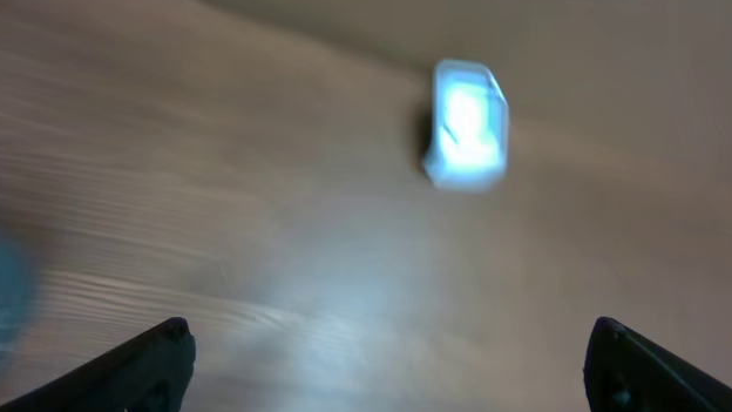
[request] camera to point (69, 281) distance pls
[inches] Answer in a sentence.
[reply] From where the picture was taken, point (69, 281) is about 14.5 in away.
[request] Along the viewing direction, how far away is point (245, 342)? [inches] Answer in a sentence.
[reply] In camera coordinates, point (245, 342) has a depth of 15.5 in.
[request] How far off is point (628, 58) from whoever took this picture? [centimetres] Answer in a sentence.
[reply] Point (628, 58) has a depth from the camera of 48.9 cm.
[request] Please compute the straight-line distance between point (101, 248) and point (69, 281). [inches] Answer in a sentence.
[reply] The distance separating point (101, 248) and point (69, 281) is roughly 1.6 in.
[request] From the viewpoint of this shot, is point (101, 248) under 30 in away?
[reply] yes
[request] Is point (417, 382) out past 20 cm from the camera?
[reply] yes
